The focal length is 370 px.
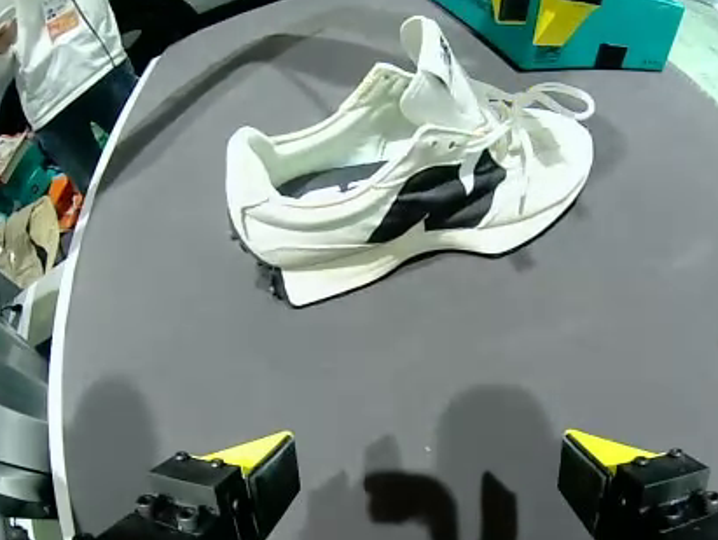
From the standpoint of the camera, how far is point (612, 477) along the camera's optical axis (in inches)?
2.42

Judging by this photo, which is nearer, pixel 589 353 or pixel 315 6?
pixel 589 353

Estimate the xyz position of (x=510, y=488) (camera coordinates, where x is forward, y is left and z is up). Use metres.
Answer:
(0.182, -0.088, -0.132)

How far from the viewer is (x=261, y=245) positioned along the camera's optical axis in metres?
0.231

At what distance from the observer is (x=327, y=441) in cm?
22.1

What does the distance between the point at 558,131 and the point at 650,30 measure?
37.8 centimetres

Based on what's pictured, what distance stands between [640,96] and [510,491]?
0.514 metres

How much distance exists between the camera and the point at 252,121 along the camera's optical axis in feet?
1.402

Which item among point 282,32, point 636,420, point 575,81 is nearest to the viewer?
point 636,420

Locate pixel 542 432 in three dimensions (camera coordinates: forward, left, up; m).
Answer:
(0.195, -0.112, -0.102)

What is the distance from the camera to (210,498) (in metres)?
0.064

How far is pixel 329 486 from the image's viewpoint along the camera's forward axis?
0.205m

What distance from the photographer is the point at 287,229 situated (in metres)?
0.221

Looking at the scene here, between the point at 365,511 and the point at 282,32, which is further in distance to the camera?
the point at 282,32

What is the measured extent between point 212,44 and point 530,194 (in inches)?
30.22

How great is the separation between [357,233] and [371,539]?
19.0cm

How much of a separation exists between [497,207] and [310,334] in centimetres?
16.1

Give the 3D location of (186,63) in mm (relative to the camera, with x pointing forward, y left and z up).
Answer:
(635, 383, 434)

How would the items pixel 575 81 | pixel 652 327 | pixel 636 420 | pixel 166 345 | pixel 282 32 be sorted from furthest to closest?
pixel 282 32 → pixel 575 81 → pixel 166 345 → pixel 652 327 → pixel 636 420

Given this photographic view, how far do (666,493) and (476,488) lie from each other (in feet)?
0.541

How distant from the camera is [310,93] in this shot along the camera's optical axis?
0.438 metres

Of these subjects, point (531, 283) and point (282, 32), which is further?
point (282, 32)

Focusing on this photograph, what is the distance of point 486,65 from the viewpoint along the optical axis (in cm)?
42.3
